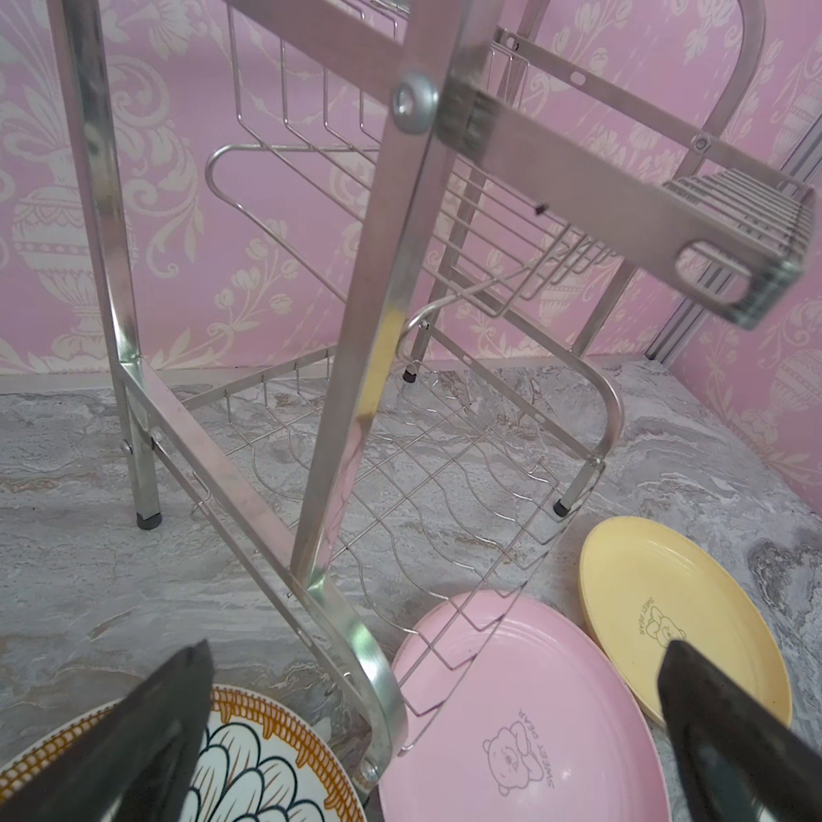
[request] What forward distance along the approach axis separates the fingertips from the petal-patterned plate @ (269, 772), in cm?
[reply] Around 8.3 cm to go.
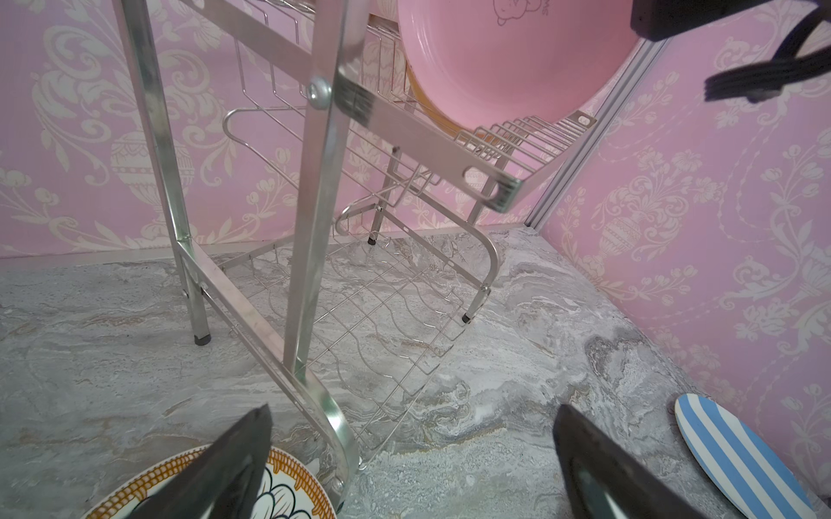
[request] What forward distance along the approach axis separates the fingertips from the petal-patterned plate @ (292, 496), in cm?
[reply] Around 8.2 cm to go.
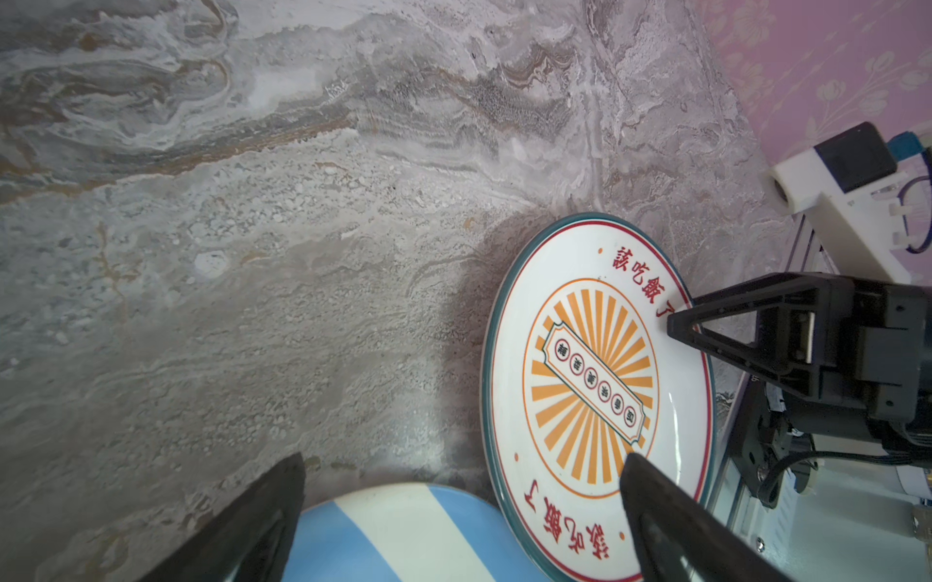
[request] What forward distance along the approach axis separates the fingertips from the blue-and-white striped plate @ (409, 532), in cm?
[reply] Around 1.9 cm to go.
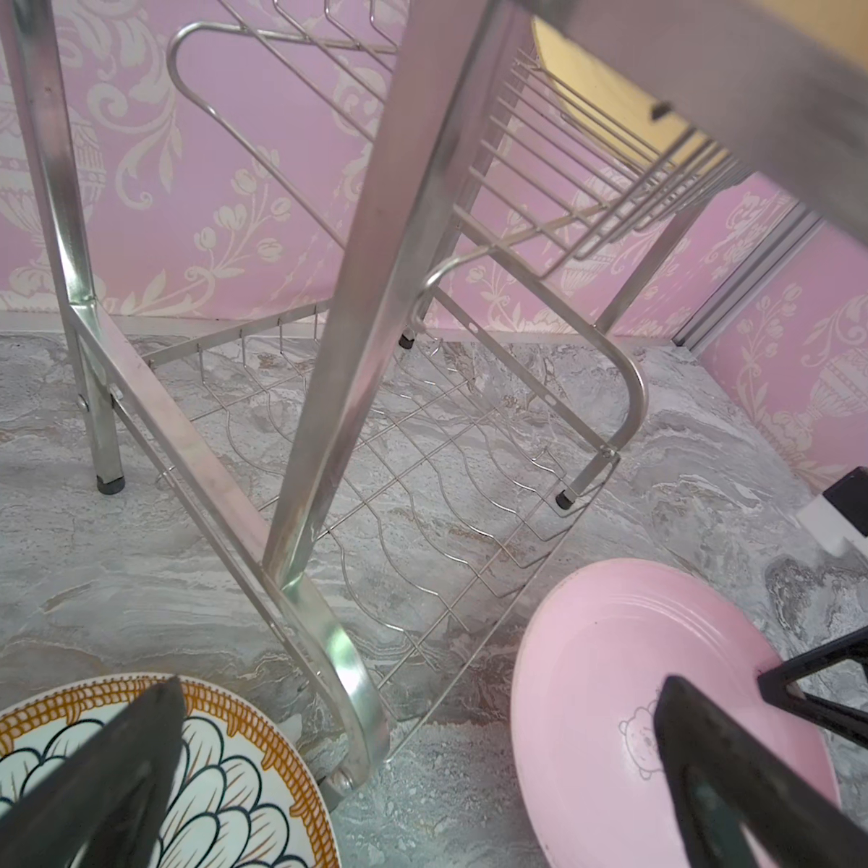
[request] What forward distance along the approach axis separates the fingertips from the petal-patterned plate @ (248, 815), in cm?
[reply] Around 7.5 cm to go.
